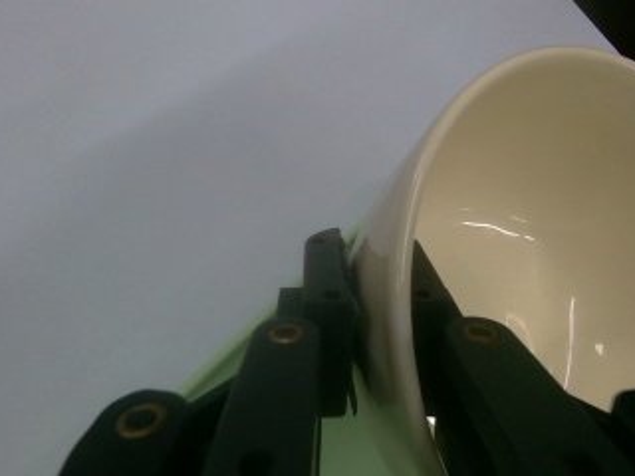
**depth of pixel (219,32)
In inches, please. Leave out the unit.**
7.0

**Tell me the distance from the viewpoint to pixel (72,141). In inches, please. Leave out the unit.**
5.7

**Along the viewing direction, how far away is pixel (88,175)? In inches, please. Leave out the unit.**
5.6

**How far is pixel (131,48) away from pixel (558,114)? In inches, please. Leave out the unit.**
5.8

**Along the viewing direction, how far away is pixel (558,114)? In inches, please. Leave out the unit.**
4.1

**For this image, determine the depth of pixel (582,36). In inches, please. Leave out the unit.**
11.1

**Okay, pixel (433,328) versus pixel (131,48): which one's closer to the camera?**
pixel (433,328)

